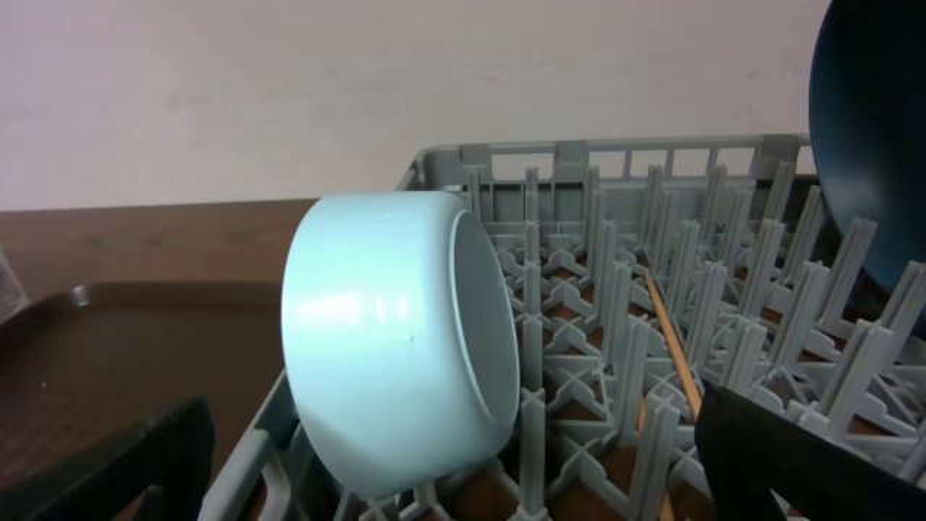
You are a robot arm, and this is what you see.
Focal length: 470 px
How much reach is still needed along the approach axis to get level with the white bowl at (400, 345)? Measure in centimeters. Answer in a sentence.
The forward offset of the white bowl at (400, 345) from the gripper's fingertips along the gripper's pointing direction is 4.0 centimeters.
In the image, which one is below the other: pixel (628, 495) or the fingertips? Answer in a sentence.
In the image, pixel (628, 495) is below the fingertips.
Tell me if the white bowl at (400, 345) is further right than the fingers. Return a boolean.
false
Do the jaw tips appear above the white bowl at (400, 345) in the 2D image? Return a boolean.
False.
